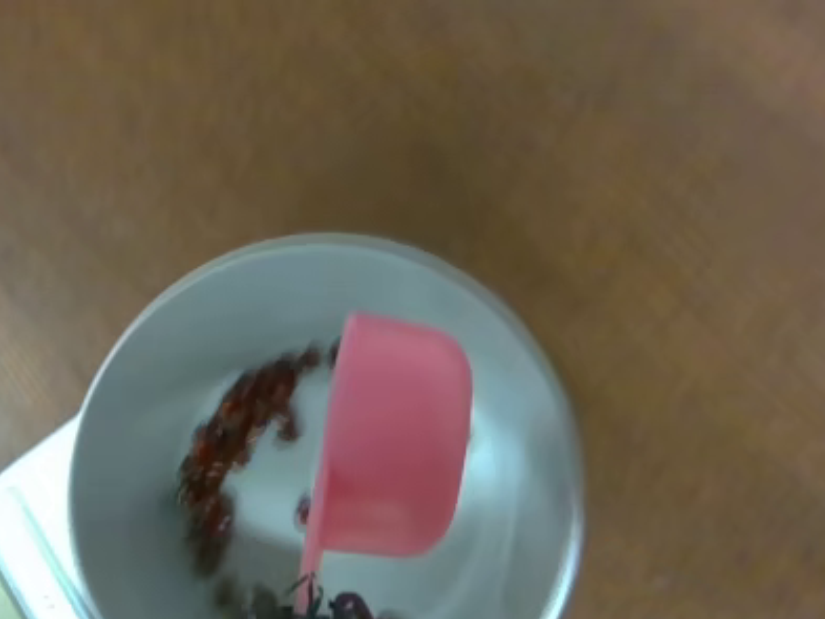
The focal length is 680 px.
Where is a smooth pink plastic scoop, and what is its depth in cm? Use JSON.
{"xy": [399, 399], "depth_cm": 11.7}
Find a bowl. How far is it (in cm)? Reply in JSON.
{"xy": [261, 305], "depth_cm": 19.1}
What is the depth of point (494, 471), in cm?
18.9
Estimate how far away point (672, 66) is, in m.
0.271
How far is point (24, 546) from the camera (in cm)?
22.9
